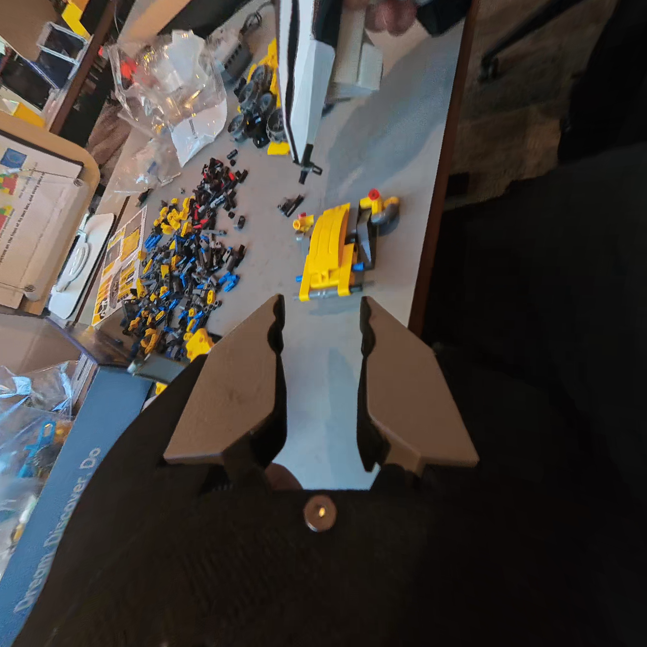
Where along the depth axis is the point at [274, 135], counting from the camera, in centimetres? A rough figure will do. About 29cm.
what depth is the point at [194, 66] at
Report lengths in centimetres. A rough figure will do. About 40cm.
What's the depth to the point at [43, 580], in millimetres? About 258mm.
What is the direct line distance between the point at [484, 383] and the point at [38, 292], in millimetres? About 645mm.
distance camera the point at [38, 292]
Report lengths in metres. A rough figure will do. About 0.42m.
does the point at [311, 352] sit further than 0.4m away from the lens No.
